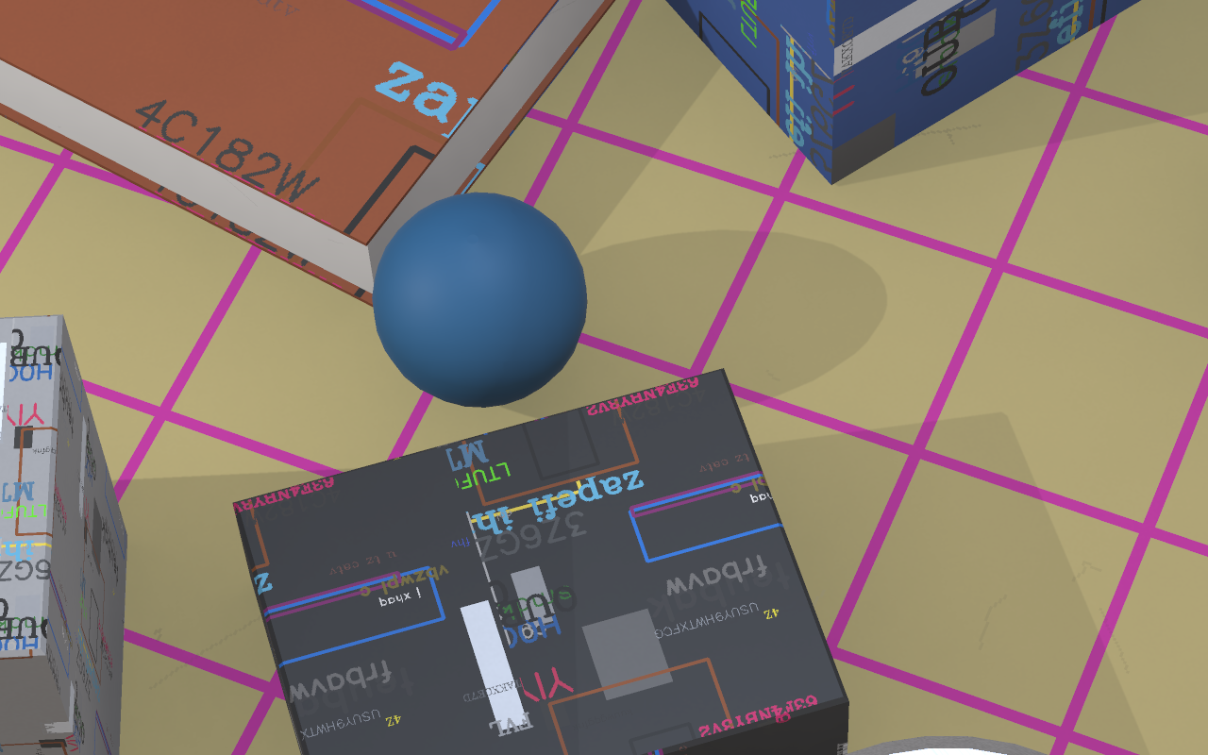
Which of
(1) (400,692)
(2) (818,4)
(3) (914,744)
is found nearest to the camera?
(3) (914,744)

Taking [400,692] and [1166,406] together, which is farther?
[1166,406]

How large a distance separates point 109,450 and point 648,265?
0.357ft

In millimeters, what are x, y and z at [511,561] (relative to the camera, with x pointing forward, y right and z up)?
(660, -16, -32)

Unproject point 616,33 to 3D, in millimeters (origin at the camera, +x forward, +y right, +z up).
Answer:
(758, 3, 69)

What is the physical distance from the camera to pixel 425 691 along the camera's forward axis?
0.647 m

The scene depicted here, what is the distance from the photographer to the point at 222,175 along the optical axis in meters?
0.722

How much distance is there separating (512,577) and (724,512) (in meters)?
0.039

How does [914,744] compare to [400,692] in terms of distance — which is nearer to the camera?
[914,744]

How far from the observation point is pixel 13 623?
0.603 meters

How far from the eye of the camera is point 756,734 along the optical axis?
0.644 metres

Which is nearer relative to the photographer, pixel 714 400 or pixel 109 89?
pixel 714 400

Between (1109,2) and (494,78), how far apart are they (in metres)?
0.125

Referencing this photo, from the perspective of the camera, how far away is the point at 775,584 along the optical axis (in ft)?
2.152

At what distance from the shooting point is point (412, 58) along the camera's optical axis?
72.8 centimetres

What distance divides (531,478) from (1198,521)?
0.124 meters

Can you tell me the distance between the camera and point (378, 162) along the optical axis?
2.346ft

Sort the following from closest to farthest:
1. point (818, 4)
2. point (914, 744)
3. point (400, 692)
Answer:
point (914, 744), point (400, 692), point (818, 4)

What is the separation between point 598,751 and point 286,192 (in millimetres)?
136

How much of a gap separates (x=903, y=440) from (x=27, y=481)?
0.174 m

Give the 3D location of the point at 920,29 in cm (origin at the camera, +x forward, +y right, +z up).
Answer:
(71.2, 6.0, 6.6)

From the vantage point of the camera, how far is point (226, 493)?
704 millimetres

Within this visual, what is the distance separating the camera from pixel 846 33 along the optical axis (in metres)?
0.696
